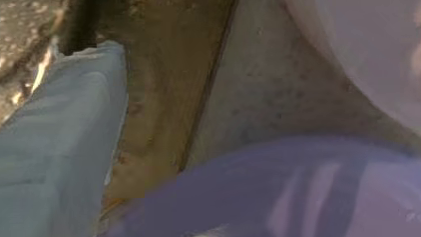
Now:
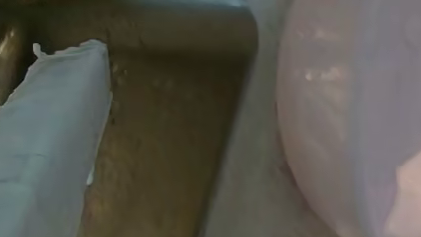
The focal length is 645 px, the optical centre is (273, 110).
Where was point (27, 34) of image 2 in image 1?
out of view
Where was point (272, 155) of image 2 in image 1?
out of view
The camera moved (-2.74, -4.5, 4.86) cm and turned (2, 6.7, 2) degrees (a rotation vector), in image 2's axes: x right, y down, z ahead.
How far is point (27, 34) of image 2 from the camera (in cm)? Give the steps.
In image 1: out of view, so can't triangulate
Estimated depth ≈ 34.1 cm
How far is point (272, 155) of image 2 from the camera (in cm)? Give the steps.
In image 1: out of view, so can't triangulate
Estimated depth ≈ 17.6 cm
